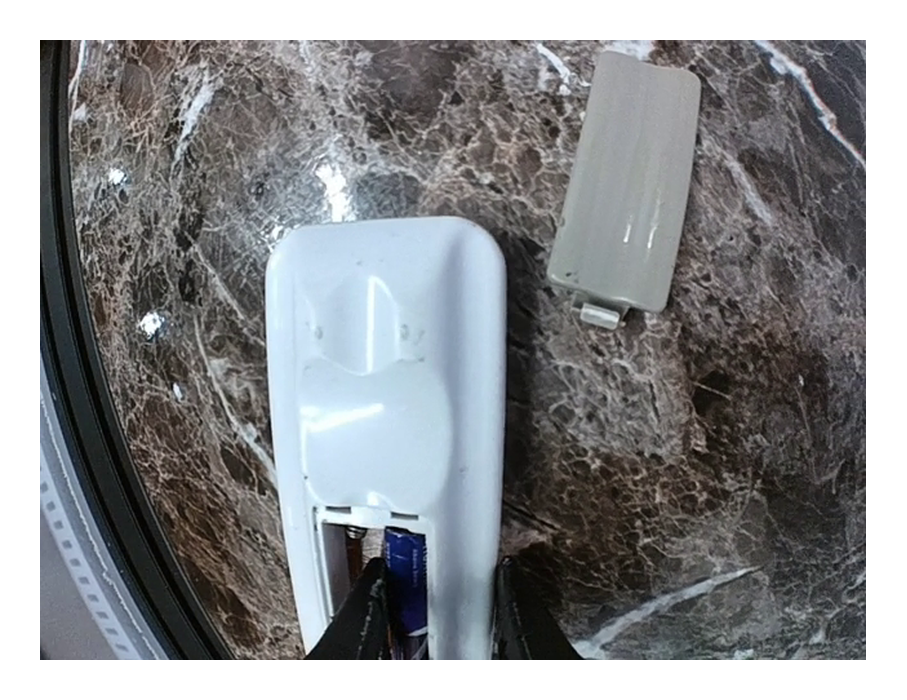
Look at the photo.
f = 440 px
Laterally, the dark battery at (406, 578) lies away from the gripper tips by 8 millimeters left.
